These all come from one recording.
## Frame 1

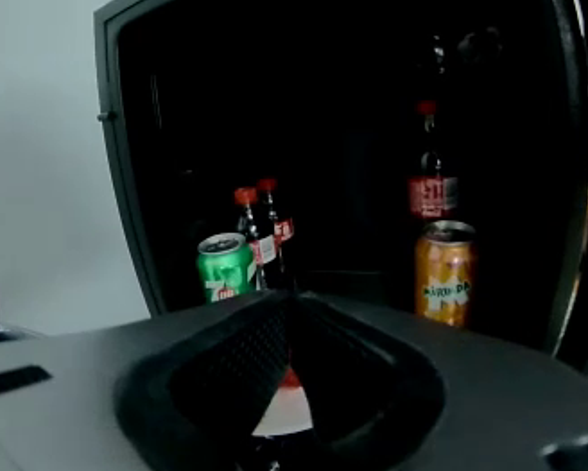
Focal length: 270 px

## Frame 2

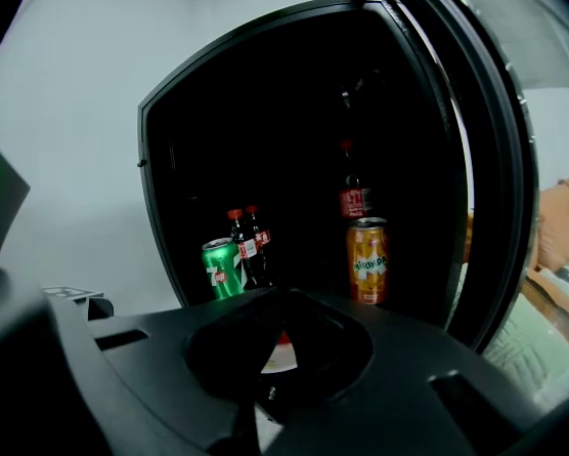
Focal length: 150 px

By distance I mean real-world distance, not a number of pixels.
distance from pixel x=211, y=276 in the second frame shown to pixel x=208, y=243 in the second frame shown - 59 mm.
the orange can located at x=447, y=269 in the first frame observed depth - 228 mm.
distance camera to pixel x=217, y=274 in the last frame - 226 mm.
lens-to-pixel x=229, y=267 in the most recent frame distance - 232 mm.
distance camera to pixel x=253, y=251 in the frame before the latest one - 338 mm.
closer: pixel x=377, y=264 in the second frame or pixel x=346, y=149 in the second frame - Pixel x=377, y=264 in the second frame.
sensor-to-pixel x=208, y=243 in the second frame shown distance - 256 mm.
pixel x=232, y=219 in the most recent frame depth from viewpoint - 291 mm.
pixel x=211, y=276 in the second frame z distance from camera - 228 mm.
